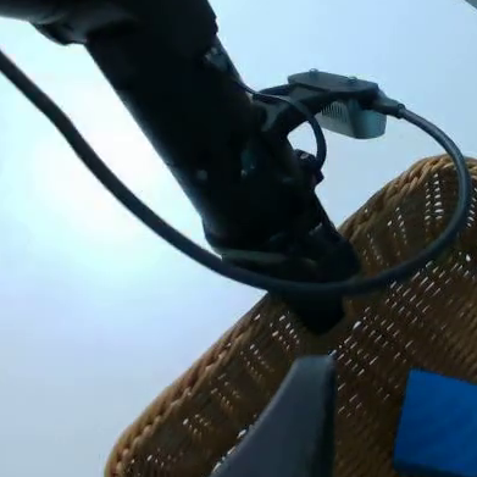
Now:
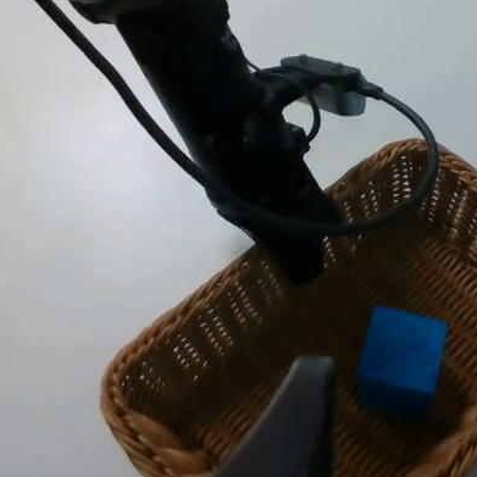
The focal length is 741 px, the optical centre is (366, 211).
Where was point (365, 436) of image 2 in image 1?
out of view
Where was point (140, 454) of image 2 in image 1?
out of view
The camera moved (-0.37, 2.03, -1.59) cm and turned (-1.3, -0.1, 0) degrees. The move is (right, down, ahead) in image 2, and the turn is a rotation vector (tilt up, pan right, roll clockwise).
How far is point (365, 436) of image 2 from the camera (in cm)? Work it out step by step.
Same point in image 1: out of view, so can't triangulate
Estimated depth ~ 48.8 cm
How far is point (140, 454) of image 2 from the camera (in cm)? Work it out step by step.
Same point in image 1: out of view, so can't triangulate
Estimated depth ~ 42.3 cm
